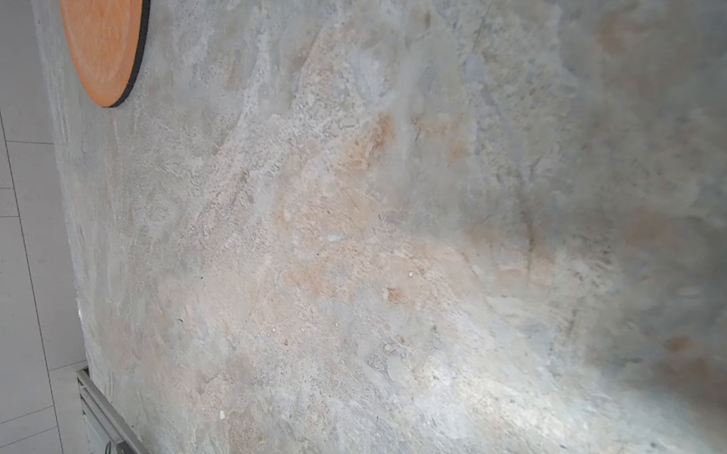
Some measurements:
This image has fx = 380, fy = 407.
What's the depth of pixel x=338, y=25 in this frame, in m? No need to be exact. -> roughly 0.18 m
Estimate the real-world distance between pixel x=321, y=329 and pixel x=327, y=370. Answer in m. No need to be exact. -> roughly 0.02 m
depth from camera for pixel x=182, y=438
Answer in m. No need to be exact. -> roughly 0.35 m
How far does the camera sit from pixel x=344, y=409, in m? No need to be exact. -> roughly 0.19 m
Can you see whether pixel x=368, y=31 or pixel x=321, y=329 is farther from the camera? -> pixel x=321, y=329
